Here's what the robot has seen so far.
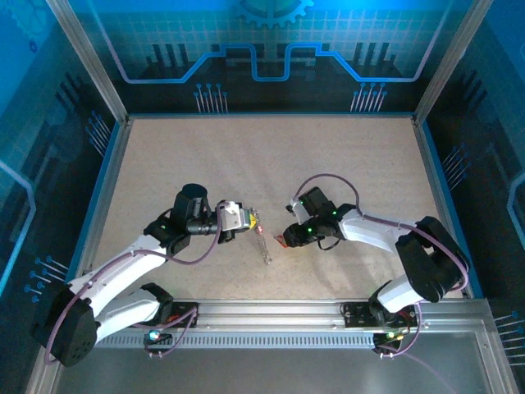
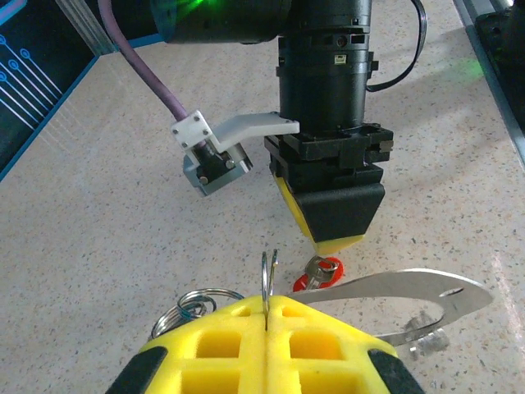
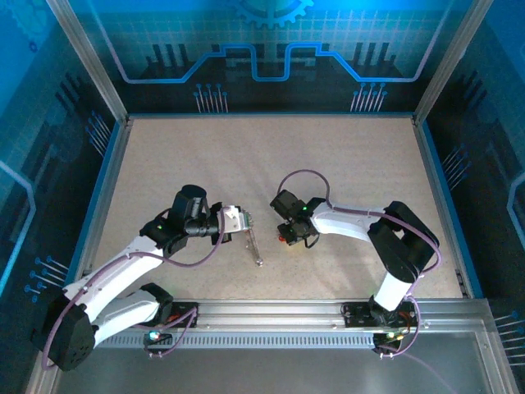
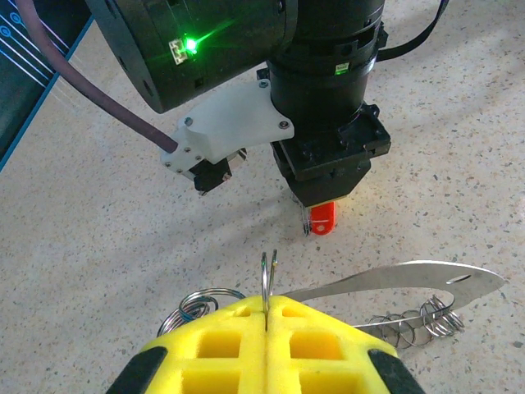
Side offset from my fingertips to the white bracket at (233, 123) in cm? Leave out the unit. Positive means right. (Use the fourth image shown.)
-2.0
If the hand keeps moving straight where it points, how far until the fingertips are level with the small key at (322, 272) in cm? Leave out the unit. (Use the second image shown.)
14.5
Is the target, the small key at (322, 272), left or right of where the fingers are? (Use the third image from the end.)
right
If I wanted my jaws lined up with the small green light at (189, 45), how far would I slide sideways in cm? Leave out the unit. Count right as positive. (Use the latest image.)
-2.5
